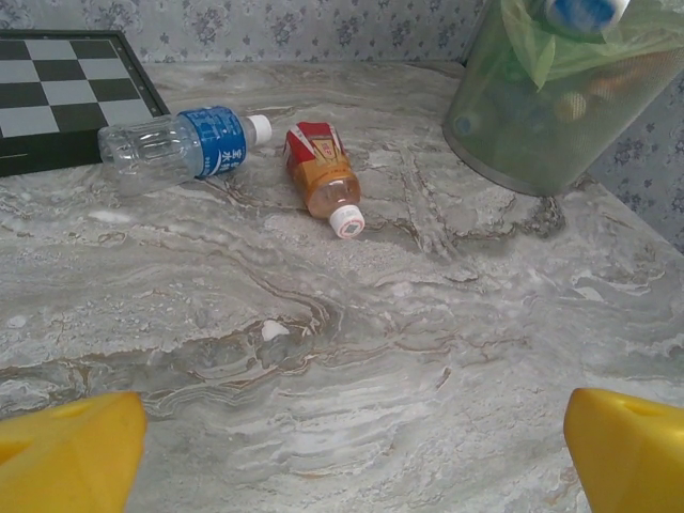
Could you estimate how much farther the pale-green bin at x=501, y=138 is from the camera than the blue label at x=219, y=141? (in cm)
Close to 13.4 cm.
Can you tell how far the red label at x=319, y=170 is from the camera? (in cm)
I'd say 40.3 cm.
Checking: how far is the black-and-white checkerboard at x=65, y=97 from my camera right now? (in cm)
About 39.1 cm from the camera.
